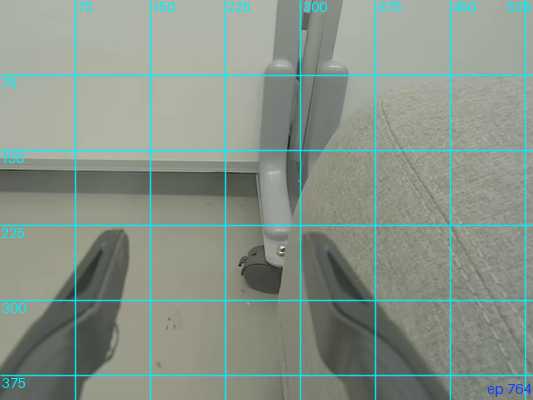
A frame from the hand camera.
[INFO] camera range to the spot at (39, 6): 20 inches
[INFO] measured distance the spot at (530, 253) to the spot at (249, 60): 18 inches
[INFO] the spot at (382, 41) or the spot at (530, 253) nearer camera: the spot at (530, 253)
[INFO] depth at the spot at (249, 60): 23 inches
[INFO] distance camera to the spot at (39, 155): 25 inches
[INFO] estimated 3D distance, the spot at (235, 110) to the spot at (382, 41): 8 inches
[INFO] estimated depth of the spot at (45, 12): 20 inches
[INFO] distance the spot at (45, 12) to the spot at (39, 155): 9 inches
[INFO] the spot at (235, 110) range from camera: 24 inches
